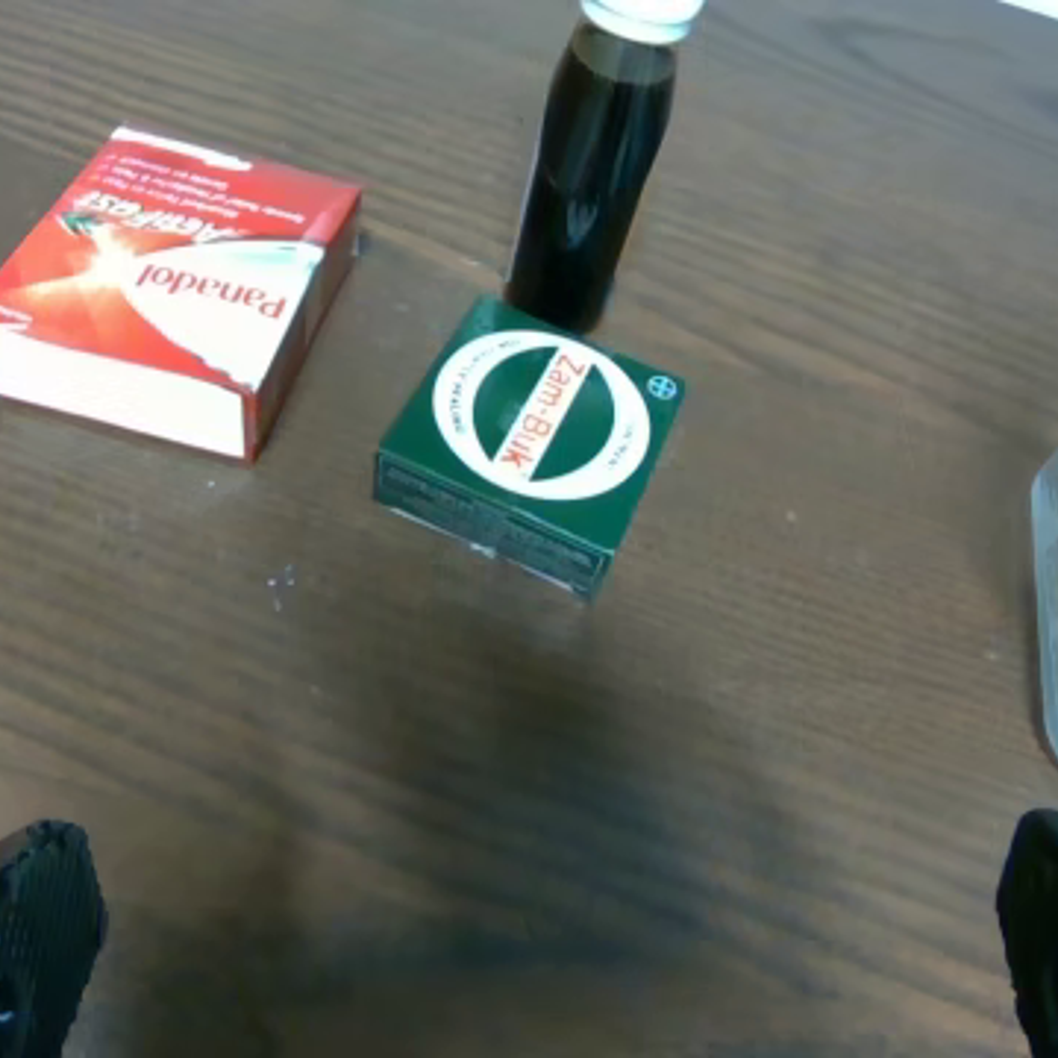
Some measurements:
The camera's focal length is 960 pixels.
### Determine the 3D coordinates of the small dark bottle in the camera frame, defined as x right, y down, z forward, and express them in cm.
(2.1, -11.0, 23.4)

